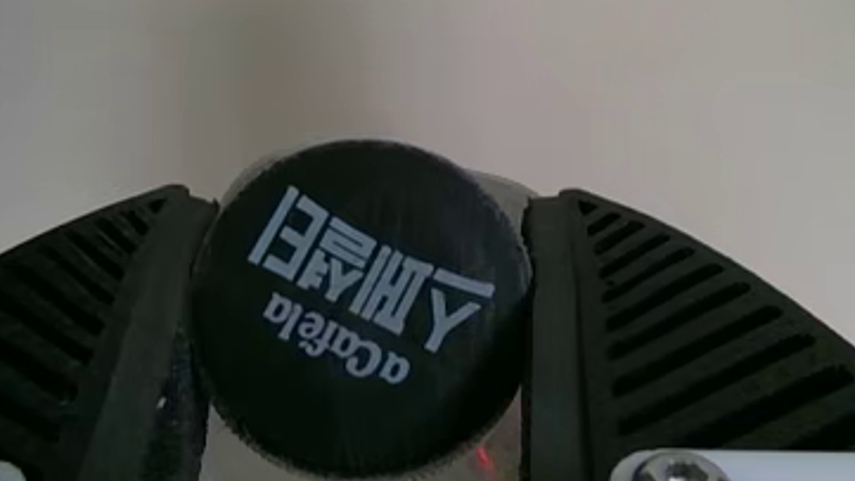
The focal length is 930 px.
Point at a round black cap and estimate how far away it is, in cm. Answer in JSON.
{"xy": [361, 273], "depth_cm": 10.4}
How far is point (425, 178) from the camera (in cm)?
11.0
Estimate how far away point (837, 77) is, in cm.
27.2
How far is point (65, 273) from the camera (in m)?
0.10
